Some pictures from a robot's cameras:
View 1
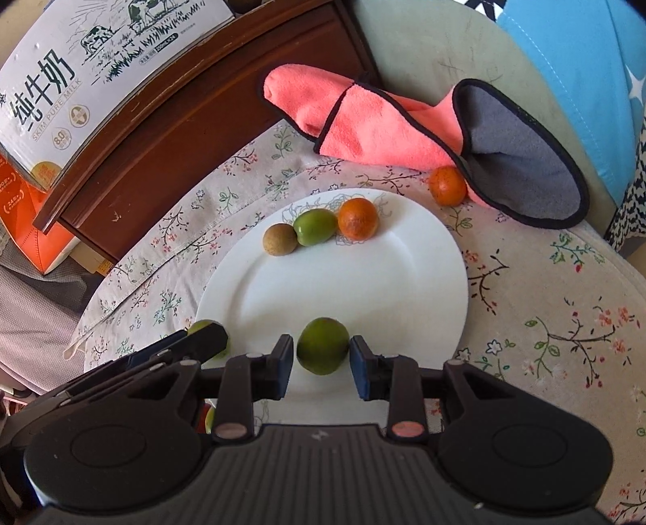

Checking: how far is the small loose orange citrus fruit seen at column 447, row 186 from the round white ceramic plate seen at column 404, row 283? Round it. approx. 3 inches
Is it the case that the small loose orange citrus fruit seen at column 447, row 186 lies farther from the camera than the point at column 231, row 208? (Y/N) N
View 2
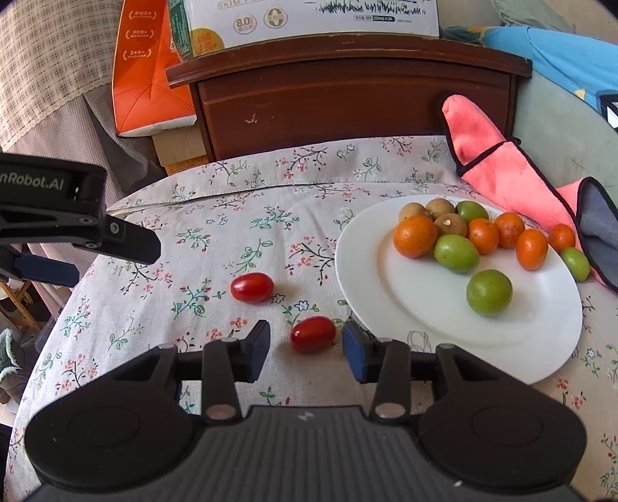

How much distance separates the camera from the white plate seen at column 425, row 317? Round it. approx. 6 inches
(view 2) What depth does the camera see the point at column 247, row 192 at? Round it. approx. 14 inches
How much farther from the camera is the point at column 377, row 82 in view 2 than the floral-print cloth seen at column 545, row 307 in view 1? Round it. 6 inches
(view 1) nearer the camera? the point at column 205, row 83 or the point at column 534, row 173 the point at column 534, row 173
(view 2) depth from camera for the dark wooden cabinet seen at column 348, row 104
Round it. approx. 13 inches
